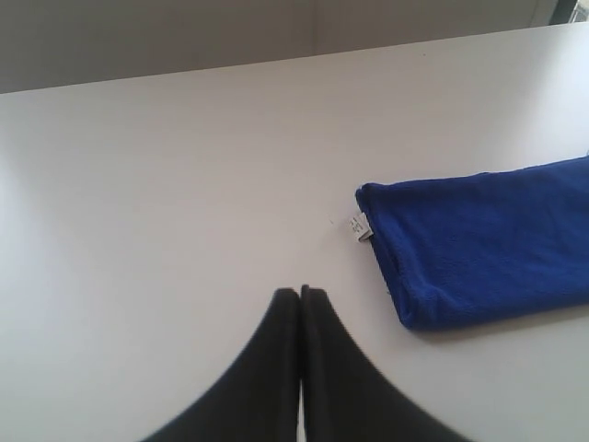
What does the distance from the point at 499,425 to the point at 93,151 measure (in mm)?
522

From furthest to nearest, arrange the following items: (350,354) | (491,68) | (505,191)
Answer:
(491,68)
(505,191)
(350,354)

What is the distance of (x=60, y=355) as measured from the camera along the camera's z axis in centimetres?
38.1

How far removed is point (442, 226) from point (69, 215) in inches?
15.52

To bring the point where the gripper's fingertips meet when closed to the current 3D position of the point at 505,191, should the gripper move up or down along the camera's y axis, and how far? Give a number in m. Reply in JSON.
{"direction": "up", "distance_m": 0.041}

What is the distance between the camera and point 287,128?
603 mm

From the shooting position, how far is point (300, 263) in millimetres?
444

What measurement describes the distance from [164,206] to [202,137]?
129mm

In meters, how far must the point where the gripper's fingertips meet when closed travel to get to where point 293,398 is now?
0.05

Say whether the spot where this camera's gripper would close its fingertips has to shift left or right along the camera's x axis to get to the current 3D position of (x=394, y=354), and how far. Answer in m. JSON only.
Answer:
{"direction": "right", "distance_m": 0.082}

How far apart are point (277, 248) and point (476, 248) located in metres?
0.19

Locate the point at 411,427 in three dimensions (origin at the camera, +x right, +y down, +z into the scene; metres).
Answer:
(0.016, 0.030, 0.061)

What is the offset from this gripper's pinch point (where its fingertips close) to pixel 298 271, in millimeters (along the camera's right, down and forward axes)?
(4, 36, 318)

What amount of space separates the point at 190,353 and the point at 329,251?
0.16 meters

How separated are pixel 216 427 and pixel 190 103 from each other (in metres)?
0.63

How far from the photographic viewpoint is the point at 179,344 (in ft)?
1.26

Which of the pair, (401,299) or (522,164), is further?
(522,164)

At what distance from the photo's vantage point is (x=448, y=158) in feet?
1.79

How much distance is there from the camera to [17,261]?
0.45 metres

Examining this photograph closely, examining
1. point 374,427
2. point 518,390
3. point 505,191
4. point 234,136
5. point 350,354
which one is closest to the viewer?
point 374,427

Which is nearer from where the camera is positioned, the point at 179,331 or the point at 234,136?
the point at 179,331

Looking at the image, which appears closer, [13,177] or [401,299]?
[401,299]

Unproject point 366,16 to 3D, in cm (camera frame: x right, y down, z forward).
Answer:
(16.3, -40.6, 100.4)

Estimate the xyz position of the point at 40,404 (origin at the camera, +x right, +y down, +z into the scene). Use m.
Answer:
(-0.194, 0.157, 0.353)

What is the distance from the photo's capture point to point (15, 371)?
0.37m

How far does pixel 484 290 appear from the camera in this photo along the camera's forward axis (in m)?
0.40

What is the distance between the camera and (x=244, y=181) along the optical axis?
0.53m
